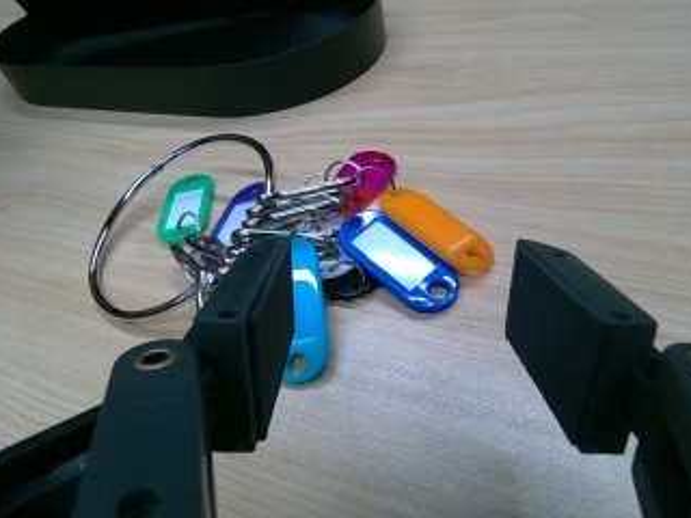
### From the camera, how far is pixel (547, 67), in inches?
10 in

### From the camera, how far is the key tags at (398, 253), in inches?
6 in

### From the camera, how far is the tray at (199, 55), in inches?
14 in

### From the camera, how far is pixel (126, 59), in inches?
14 in

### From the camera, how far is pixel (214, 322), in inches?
3 in

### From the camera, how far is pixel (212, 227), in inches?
8 in

